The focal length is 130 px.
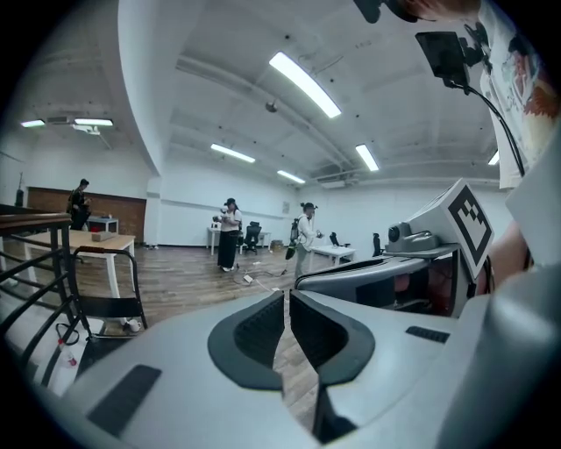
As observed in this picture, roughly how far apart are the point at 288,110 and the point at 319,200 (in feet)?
12.69

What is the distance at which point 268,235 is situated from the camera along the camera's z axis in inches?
224.47

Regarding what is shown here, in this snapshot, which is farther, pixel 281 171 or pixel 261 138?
pixel 281 171

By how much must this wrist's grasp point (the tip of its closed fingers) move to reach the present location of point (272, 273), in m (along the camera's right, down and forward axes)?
(-0.298, 1.083, 2.762)

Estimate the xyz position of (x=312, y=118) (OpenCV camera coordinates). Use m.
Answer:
(0.622, -2.367, 2.513)

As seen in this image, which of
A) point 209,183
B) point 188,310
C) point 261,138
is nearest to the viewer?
point 188,310

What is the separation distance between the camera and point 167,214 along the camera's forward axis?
129.58 inches

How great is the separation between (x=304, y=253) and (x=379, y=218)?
304.2 centimetres

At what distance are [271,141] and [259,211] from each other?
277.2cm

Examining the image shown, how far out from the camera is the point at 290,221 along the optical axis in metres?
6.59

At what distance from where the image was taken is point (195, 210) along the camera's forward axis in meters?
3.85

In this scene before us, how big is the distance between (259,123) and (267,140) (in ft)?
2.28

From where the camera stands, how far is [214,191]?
413.5cm

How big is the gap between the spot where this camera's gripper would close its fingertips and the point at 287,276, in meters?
2.88

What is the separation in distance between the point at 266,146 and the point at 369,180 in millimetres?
3382

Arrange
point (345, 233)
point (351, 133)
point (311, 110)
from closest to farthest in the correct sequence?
point (311, 110)
point (351, 133)
point (345, 233)

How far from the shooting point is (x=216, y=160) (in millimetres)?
4007

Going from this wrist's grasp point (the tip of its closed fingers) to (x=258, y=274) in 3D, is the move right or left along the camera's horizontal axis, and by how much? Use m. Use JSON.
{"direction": "left", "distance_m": 0.571}

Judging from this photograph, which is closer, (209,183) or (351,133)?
(351,133)

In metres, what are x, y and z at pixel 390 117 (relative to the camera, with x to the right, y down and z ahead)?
(2.289, -2.287, 1.940)

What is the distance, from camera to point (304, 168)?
4.87 meters

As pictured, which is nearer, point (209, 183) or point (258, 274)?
point (258, 274)

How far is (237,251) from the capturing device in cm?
441.3

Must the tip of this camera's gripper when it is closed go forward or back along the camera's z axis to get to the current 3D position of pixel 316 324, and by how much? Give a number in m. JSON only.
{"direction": "back", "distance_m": 0.030}

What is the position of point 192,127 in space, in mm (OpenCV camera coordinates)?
(-2268, -2342, 2424)

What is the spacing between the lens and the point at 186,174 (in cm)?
345.9

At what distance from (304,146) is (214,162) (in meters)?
3.03
